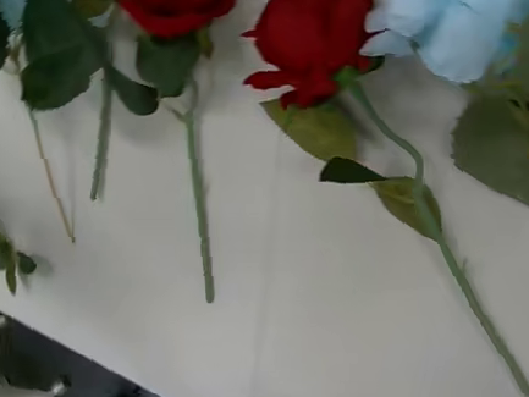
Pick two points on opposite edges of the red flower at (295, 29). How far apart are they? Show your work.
Real span ≈ 5.7 cm
Endpoints: (256, 27), (366, 33)
Apparent span = √((366 − 256)² + (33 − 27)²) = 110 px
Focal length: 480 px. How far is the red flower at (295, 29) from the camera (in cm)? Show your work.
Depth = focal length × real span ÷ apparent span = 480 × 5.7 ÷ 110 = 24.9 cm
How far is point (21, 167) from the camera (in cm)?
50.1
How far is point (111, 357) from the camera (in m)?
0.544
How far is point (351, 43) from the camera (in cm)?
24.2
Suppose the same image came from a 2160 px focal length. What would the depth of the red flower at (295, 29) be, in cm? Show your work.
Depth = focal length × real span ÷ apparent span = 2160 × 5.7 ÷ 110 = 111.9 cm
